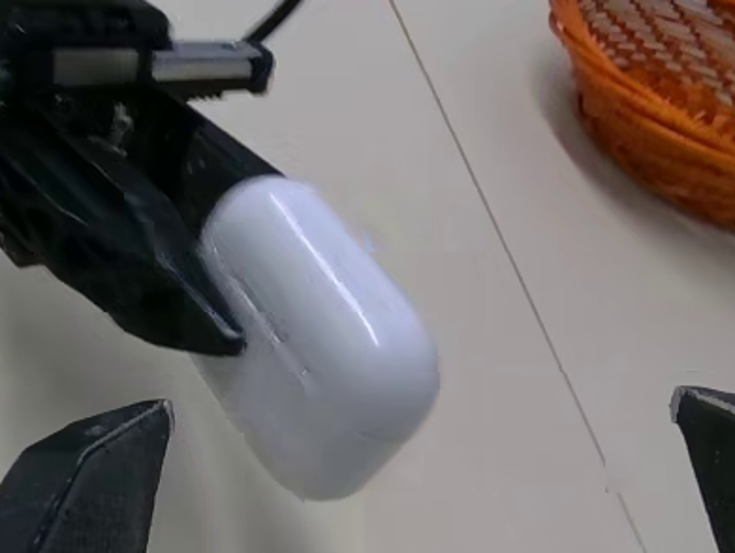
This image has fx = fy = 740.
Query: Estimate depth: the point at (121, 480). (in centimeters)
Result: 8.2
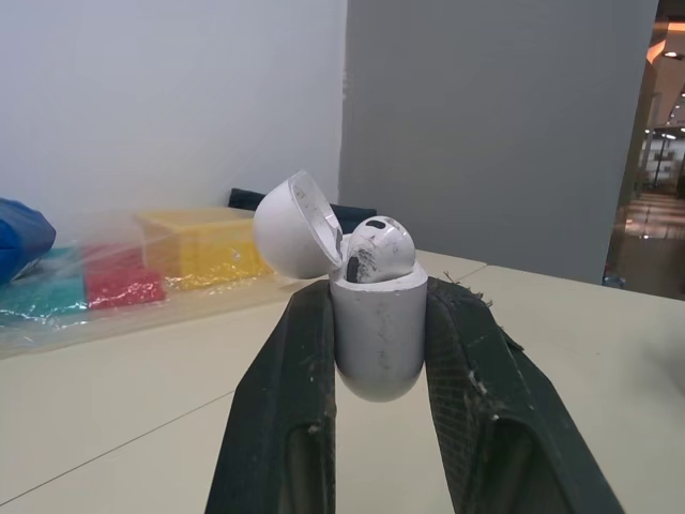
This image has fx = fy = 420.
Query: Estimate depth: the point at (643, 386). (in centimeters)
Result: 31.4
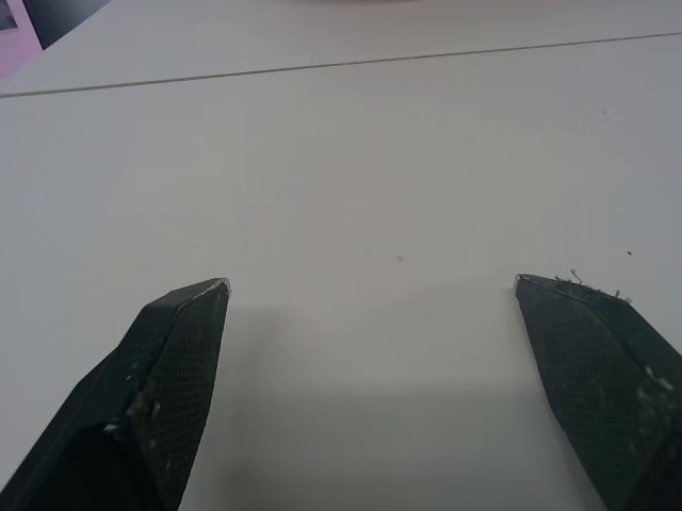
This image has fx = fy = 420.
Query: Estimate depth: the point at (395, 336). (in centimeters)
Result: 10.5
